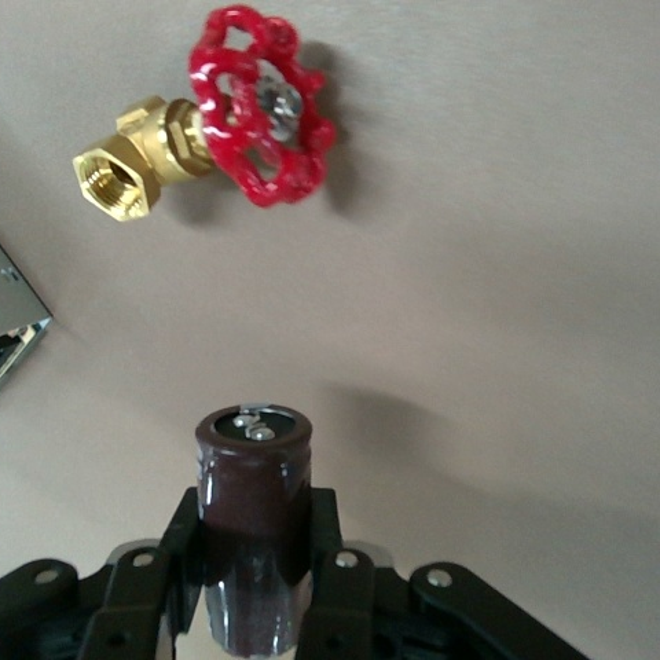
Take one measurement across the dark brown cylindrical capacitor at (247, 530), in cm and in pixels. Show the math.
Physical size ≈ 2.7 cm
Endpoints: (202, 530), (307, 530)
Size in pixels = 307 - 202 = 105 px
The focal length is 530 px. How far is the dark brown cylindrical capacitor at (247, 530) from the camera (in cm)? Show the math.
Distance = focal length * physical size / size in pixels = 530 * 2.7 / 105 = 13.6 cm
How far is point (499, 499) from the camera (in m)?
0.176
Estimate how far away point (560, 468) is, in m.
0.164
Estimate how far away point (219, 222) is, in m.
0.188
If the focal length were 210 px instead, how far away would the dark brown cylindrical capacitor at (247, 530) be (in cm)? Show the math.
Distance = focal length * physical size / size in pixels = 210 * 2.7 / 105 = 5.4 cm
